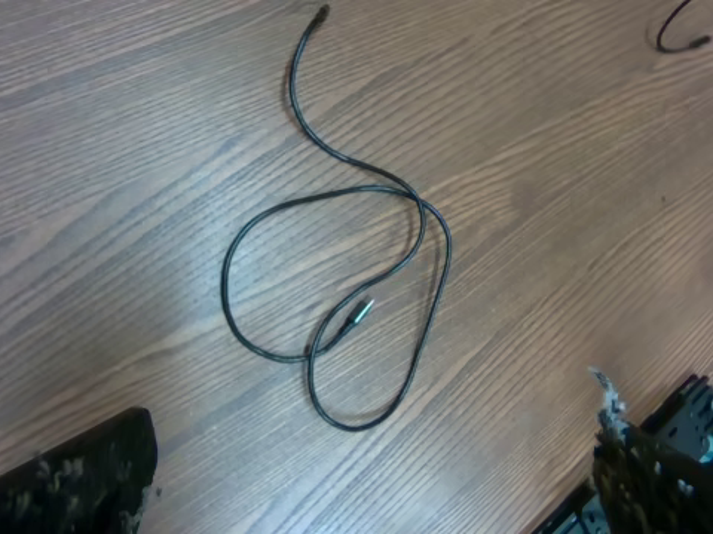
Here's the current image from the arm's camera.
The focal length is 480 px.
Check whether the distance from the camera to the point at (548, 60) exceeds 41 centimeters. Yes.
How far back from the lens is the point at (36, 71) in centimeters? The range from the camera to the point at (36, 71) is 37.1 centimeters.
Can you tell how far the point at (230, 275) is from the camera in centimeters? Along the camera's viewing axis, the point at (230, 275) is 41.0 centimeters out.
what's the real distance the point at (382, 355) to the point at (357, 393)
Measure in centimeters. A straight line from the point at (382, 355) to the point at (357, 393) would be 4.2 centimeters long.
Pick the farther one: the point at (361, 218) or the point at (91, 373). Between the point at (361, 218) and the point at (91, 373), the object deeper in the scene is the point at (361, 218).
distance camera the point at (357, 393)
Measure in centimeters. Relative to the camera, the point at (357, 393) sits at a depth of 44.1 centimeters.
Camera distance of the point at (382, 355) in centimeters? The distance between the lens and the point at (382, 355) is 45.1 centimeters.
